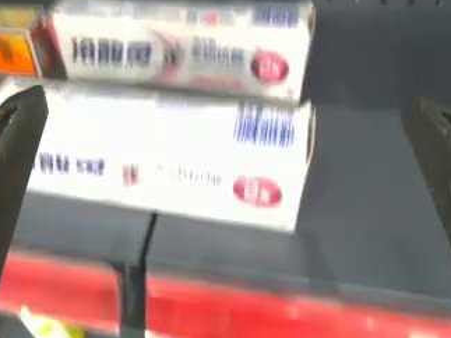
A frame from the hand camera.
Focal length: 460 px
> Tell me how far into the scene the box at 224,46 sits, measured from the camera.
33.7 centimeters
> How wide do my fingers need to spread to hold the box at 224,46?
6.5 centimeters
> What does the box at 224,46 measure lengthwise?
19.8 centimeters
